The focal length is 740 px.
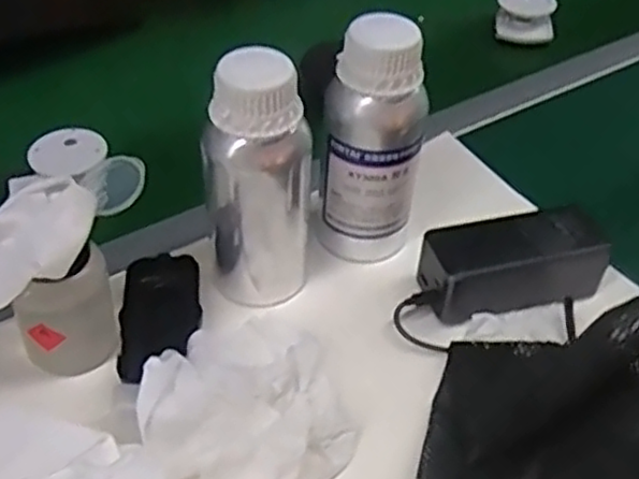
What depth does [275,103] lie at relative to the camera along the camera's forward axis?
0.436m

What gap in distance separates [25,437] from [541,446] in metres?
0.293

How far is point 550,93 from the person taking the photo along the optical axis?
0.754 m

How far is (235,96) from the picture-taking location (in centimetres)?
43.1

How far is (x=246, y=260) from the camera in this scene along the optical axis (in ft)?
1.759

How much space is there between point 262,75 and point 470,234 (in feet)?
0.655

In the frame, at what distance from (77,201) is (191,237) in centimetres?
17.8

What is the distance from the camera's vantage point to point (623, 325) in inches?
17.60

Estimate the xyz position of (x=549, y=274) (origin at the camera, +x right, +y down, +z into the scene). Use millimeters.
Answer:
(163, 25, 529)

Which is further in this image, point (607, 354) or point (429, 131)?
point (429, 131)

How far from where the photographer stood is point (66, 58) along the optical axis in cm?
78.3

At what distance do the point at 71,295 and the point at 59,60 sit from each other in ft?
1.371

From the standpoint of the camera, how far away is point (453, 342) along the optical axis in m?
0.512

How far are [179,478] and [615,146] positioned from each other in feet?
1.771

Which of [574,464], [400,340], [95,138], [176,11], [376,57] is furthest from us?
[176,11]

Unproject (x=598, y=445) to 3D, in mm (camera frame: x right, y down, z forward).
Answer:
(156, 115, 418)

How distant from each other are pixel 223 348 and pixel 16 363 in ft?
0.462

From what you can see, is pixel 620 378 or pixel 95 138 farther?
pixel 95 138

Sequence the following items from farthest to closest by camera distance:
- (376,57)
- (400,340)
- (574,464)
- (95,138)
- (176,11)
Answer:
(176,11) > (95,138) > (400,340) > (376,57) > (574,464)

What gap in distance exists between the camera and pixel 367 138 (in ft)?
1.628

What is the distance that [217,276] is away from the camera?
1.816 ft

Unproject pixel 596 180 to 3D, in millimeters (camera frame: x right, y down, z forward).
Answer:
(264, -56, 710)

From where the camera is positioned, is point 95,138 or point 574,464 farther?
point 95,138
